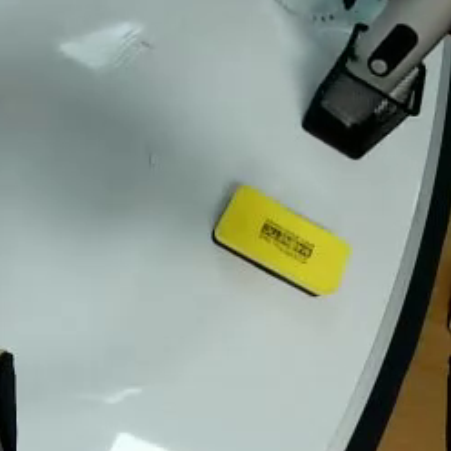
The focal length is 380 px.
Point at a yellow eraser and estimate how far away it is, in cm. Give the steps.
Pixel: (255, 226)
Opposite edges: (226, 211), (340, 274)
Apparent size = sqrt((340 - 226)^2 + (274 - 211)^2) = 130 px
Physical size ≈ 10.7 cm
Depth = focal length * physical size / apparent size = 380 * 10.7 / 130 = 31.3 cm
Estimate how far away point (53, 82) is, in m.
0.326
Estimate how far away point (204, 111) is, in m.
0.353
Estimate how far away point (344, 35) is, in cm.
44.3
